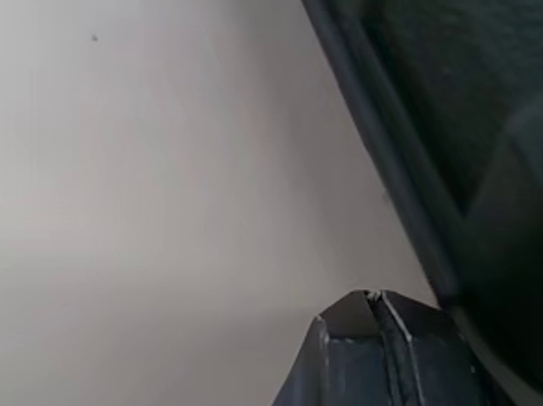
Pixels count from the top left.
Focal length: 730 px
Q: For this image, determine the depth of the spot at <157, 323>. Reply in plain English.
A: From the viewpoint of this photo, the spot at <157, 323> is 10.3 centimetres away.
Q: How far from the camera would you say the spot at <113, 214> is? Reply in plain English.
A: Judging by eye, the spot at <113, 214> is 11.2 centimetres from the camera.
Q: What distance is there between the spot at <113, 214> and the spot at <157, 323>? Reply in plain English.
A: The segment joining the spot at <113, 214> and the spot at <157, 323> has a length of 1.9 centimetres.
